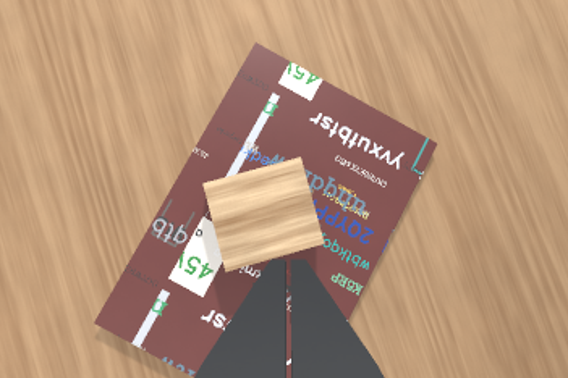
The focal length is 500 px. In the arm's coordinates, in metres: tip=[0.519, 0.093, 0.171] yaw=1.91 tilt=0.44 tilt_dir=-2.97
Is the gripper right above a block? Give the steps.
Block: at (262, 214)
Spot straight below the gripper: (264, 218)
Error right in the picture ≈ 0.000 m
Error up in the picture ≈ 0.003 m
Picture right, in the arm's axes = (cos(yaw), sin(yaw)) = (cos(1.91), sin(1.91)) = (-0.333, 0.943)
Picture up, in the arm's axes = (-sin(yaw), cos(yaw)) = (-0.943, -0.333)
Move = error right × picture right + error up × picture up = 0.000 × (-0.333, 0.943) + 0.003 × (-0.943, -0.333) = (-0.003, -0.001) m
Target = tip + move = (0.519, 0.093) + (-0.003, -0.001) = (0.516, 0.092) m
Distance to move = √((-0.003)² + (-0.001)²) = 0.003 m
Lined up (within 0.02 m)? 0.003 < 0.02, so yes
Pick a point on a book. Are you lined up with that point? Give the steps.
Book: at (248, 133)
Spot straight below the gripper: (264, 218)
Error right in the picture ≈ -0.009 m
Error up in the picture ≈ 0.057 m
Picture right, in the arm's axes = (cos(yaw), sin(yaw)) = (cos(1.91), sin(1.91)) = (-0.333, 0.943)
Picture up, in the arm's axes = (-sin(yaw), cos(yaw)) = (-0.943, -0.333)
Move = error right × picture right + error up × picture up = -0.009 × (-0.333, 0.943) + 0.057 × (-0.943, -0.333) = (-0.051, -0.027) m
Target = tip + move = (0.519, 0.093) + (-0.051, -0.027) = (0.468, 0.066) m
Distance to move = √((-0.051)² + (-0.027)²) = 0.058 m
Lined up (within 0.02 m)? 0.058 ≥ 0.02, so no
